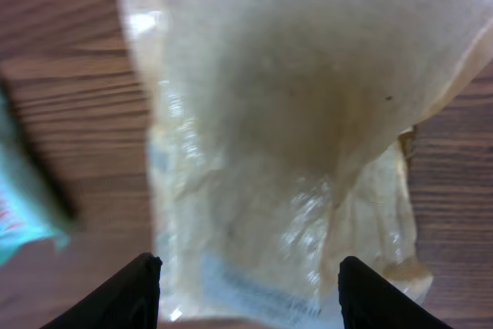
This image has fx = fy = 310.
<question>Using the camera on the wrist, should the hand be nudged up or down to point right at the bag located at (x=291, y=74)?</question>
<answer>Up.</answer>
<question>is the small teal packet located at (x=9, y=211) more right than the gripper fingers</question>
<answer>No.</answer>
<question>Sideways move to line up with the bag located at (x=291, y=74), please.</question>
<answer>Right by 1.6 cm.</answer>
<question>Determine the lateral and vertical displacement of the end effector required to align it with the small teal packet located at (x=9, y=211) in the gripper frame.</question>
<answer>Left by 13.3 cm / down by 2.2 cm.</answer>
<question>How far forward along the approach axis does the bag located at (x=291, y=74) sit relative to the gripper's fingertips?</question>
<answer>~7.3 cm.</answer>
